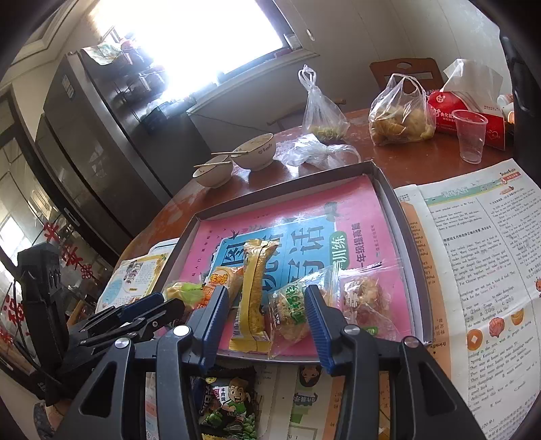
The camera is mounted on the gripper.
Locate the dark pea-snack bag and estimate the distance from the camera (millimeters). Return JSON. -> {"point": [230, 403], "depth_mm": 120}
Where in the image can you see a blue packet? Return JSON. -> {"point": null}
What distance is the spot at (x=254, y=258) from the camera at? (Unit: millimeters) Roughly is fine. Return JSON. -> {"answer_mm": 197}
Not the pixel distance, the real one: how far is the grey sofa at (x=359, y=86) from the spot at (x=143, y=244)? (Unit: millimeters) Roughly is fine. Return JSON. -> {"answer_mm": null}
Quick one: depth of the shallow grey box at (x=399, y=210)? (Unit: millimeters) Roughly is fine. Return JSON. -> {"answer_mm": 164}
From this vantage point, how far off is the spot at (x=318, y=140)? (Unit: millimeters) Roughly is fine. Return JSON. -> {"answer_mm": 314}
